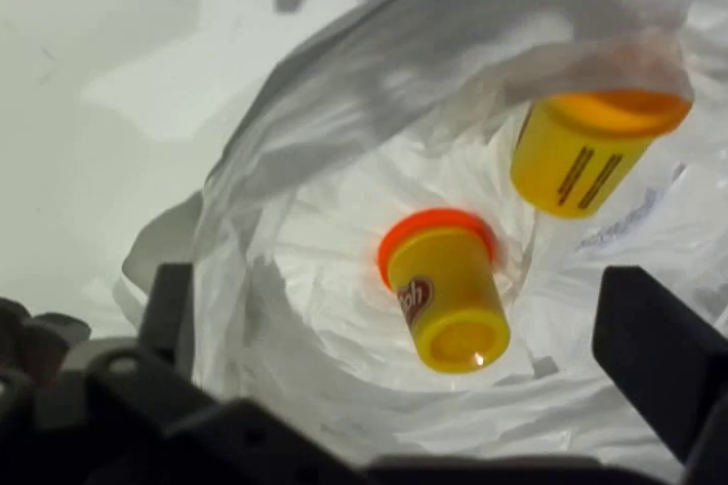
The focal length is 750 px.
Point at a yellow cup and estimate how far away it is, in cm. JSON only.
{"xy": [438, 248], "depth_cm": 31.8}
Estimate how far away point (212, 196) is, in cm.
27.1
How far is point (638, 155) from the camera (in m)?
0.267
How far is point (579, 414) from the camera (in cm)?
38.0
